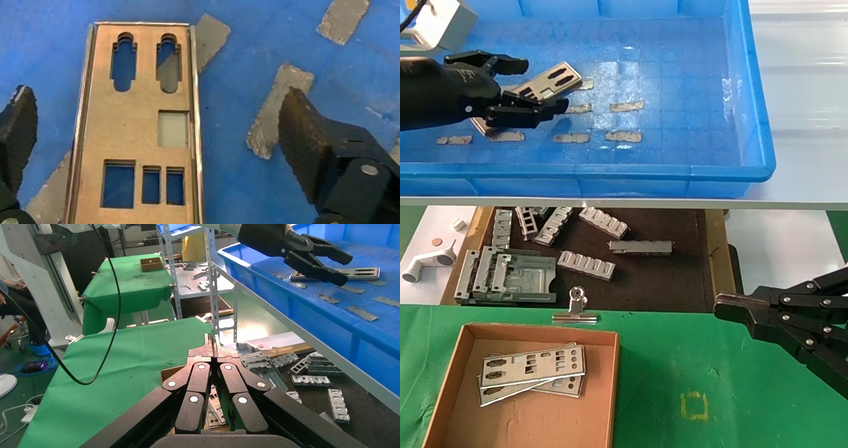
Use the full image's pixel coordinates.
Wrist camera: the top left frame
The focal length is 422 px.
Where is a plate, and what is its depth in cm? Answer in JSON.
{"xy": [139, 154], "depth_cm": 15.8}
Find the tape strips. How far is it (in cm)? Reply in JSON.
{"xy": [346, 8], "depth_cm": 20.3}
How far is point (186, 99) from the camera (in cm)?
17.1
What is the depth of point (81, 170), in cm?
15.5
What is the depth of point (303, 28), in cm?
19.8
